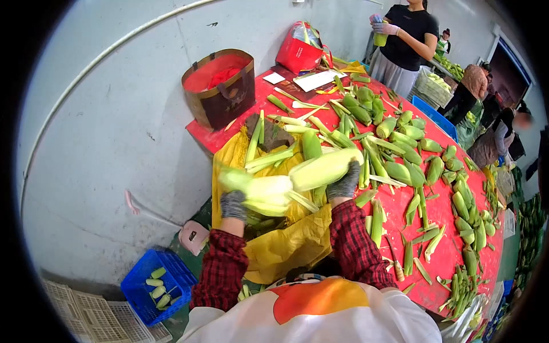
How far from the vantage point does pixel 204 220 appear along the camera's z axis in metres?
1.426

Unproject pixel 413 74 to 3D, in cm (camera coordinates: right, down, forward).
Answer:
(104.9, -79.4, 98.1)

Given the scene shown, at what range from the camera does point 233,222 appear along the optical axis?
1.277ft

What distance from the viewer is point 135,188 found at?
705 millimetres

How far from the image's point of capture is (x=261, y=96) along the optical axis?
0.903 meters

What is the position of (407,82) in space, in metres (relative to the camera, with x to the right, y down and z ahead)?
(0.979, -0.711, 1.015)

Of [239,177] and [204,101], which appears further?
[204,101]

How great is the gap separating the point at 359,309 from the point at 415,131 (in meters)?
0.991

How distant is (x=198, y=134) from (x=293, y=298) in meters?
0.794

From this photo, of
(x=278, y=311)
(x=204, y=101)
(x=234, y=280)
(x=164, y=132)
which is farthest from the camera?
(x=164, y=132)

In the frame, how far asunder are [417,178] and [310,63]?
2.921 feet

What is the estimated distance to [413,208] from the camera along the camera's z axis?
24.07 inches

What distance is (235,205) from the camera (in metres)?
0.394

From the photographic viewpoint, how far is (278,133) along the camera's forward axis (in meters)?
0.701

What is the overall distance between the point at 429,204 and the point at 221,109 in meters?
1.079

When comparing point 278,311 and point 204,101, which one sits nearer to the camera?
point 278,311

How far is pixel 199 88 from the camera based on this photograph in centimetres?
71.4

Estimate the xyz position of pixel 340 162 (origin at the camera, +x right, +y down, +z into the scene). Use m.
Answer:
(0.140, -0.021, 0.426)

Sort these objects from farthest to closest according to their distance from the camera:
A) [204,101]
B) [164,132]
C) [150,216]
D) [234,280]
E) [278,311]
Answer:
[150,216], [164,132], [204,101], [234,280], [278,311]

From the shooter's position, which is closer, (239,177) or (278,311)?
(278,311)

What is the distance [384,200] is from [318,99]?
62.2cm

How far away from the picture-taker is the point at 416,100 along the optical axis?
4.547 feet

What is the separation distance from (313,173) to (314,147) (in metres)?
0.261
